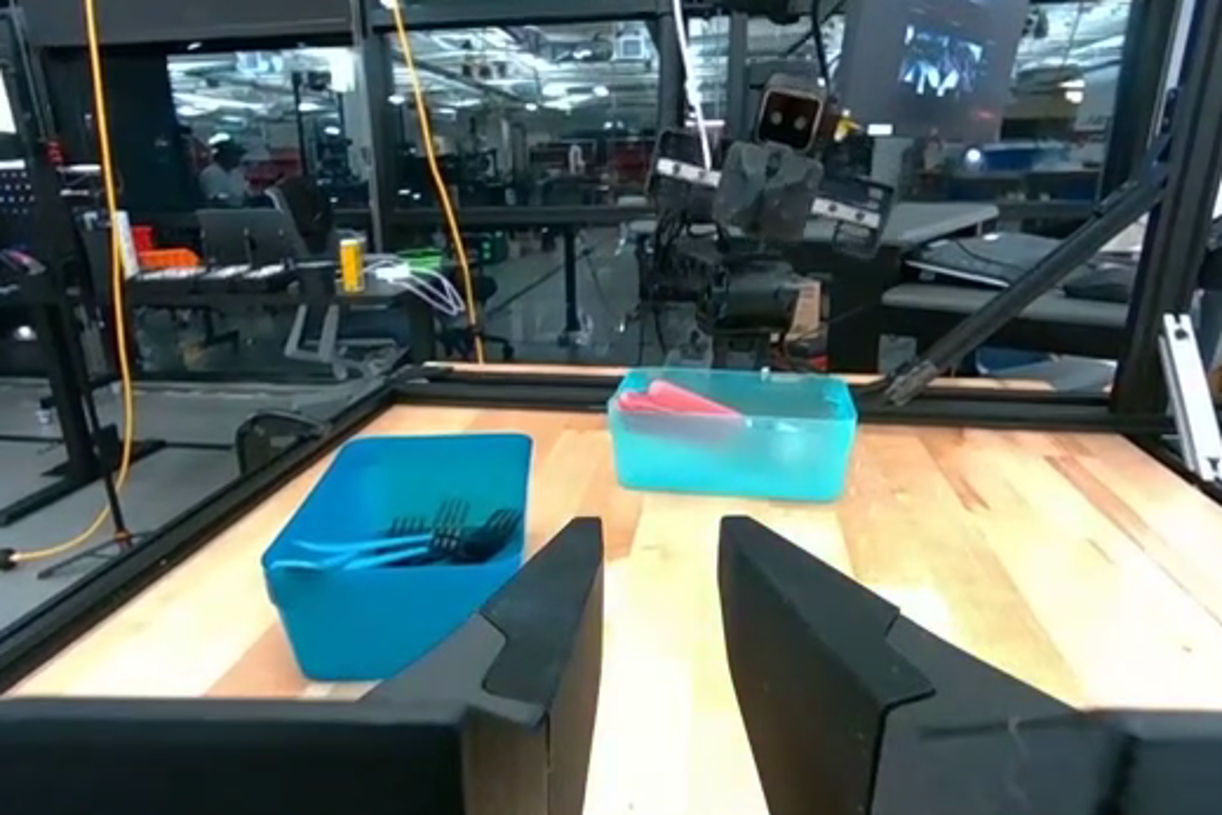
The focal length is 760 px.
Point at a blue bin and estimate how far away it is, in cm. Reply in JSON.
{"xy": [771, 454], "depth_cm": 56.3}
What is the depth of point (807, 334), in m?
1.090
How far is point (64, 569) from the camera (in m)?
2.211
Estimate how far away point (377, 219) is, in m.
3.496
